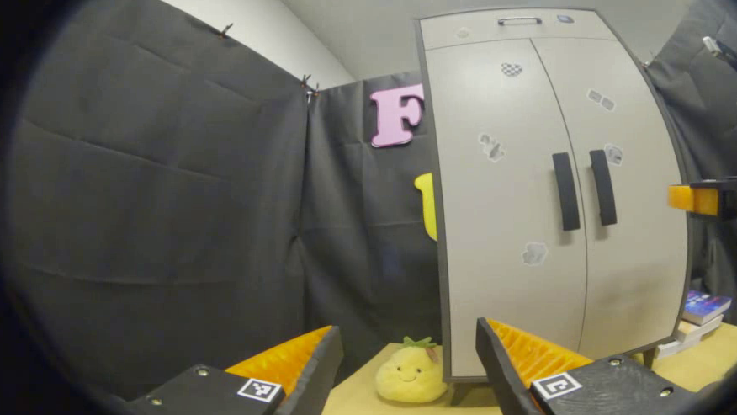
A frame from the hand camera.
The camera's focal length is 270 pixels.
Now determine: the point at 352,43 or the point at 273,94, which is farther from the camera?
the point at 352,43
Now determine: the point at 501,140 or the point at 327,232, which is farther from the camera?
the point at 327,232
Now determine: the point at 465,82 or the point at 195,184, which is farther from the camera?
the point at 195,184
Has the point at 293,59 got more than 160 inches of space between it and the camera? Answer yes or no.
no
